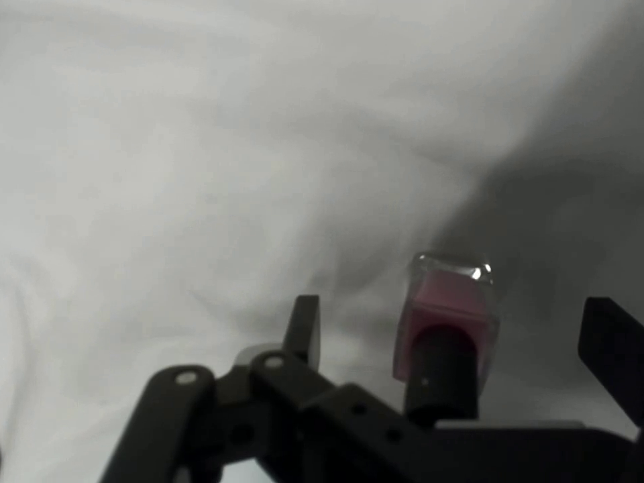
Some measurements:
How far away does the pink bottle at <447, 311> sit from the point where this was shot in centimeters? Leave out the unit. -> 13.5
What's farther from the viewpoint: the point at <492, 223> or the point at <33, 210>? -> point at <33, 210>
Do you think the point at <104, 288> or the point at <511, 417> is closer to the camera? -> point at <511, 417>
